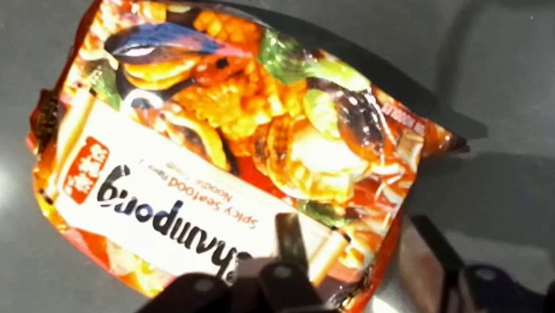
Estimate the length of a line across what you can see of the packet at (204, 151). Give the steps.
Real size ≈ 15.4 cm
Edges: (69, 58), (382, 273)
Size in pixels = √((382 - 69)² + (273 - 58)²) = 380 px
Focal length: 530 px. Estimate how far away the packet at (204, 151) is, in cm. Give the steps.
Distance = focal length · real size / size in pixels = 530 · 15.4 / 380 = 21.5 cm
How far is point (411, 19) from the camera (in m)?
0.229
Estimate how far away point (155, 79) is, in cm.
21.2
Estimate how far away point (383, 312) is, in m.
0.257
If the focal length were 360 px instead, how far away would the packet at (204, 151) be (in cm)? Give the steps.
Distance = focal length · real size / size in pixels = 360 · 15.4 / 380 = 14.6 cm
